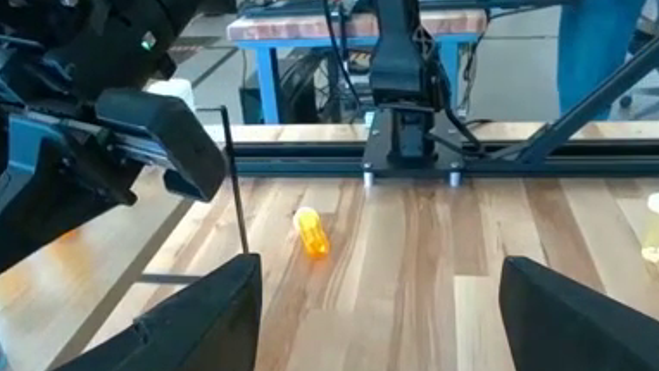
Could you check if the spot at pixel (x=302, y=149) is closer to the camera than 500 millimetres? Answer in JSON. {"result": false}
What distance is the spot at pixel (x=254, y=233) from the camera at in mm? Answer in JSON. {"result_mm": 631}
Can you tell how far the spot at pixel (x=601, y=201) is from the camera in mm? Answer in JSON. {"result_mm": 632}
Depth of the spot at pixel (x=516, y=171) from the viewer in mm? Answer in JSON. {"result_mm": 698}
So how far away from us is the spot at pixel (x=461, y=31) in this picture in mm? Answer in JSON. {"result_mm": 1621}
